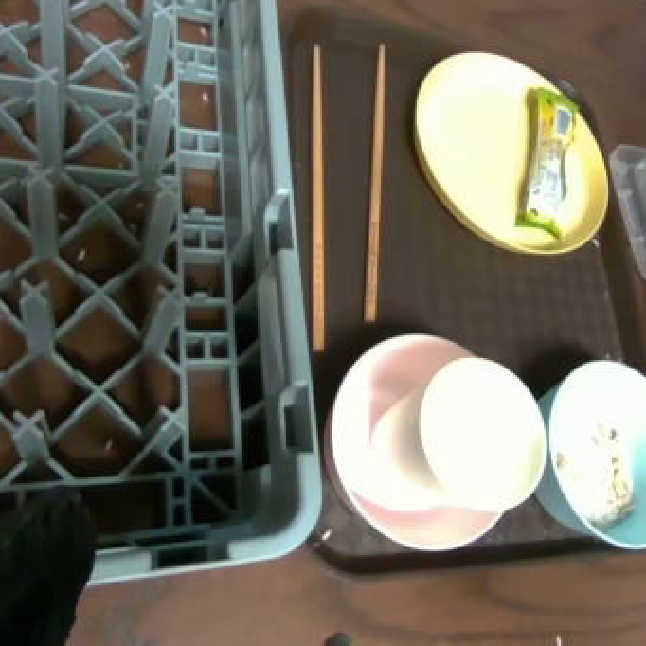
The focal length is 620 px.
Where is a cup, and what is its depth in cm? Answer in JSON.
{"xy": [461, 436], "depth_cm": 30.8}
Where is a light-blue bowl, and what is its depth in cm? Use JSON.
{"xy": [603, 391], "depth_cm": 43.9}
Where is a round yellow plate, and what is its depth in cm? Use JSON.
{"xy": [472, 99], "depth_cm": 51.3}
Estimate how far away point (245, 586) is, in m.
0.33
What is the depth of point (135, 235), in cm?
35.5
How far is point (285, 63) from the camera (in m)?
0.45
